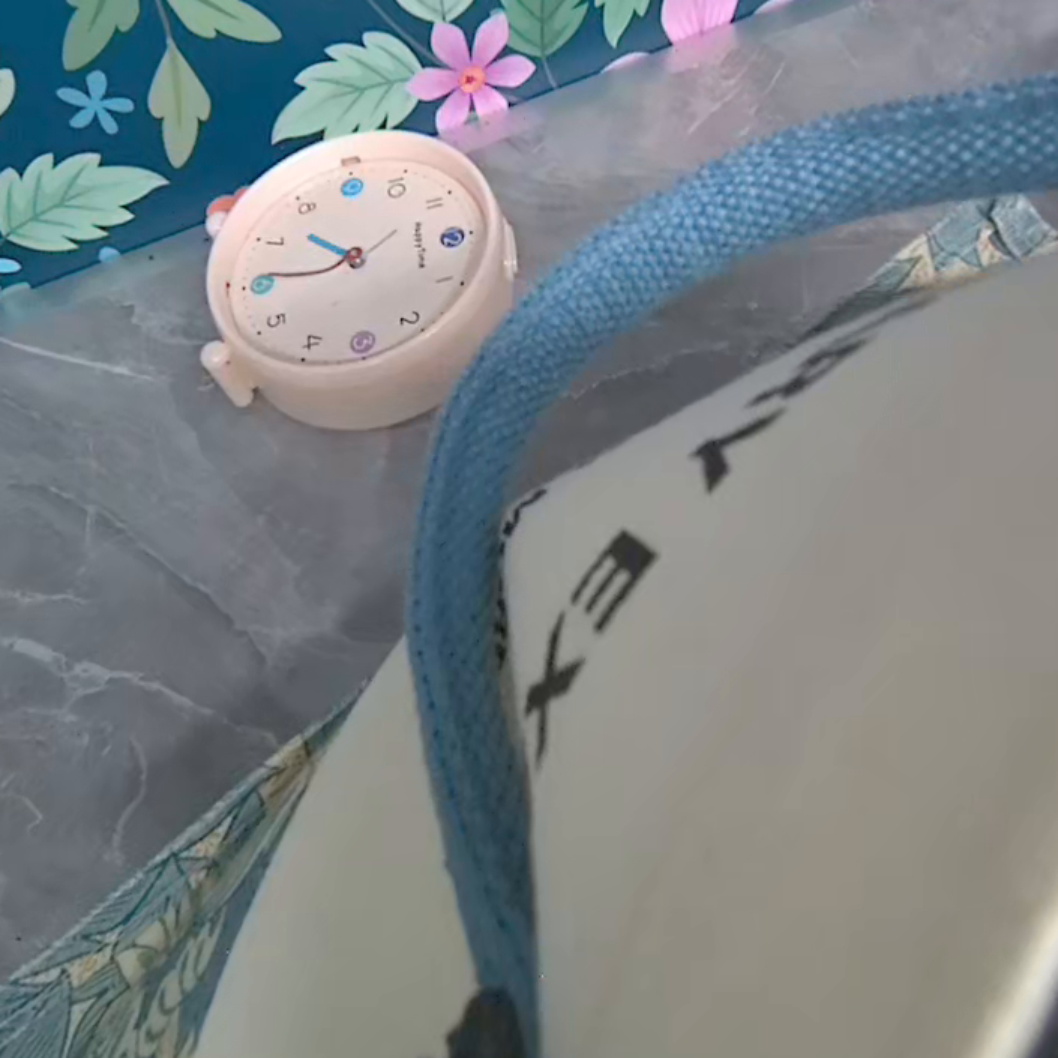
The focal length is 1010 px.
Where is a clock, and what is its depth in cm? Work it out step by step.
Location: (357, 281)
Endpoints: (352, 428), (370, 134)
Size in pixels = sqrt((370 - 352)**2 + (428 - 134)**2) = 295 px
Actual size ~ 12.9 cm
Depth = focal length * actual size / size in pixels = 1010 * 12.9 / 295 = 44.2 cm
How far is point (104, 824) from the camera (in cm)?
35.2
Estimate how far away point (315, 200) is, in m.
0.439
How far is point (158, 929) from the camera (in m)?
0.323
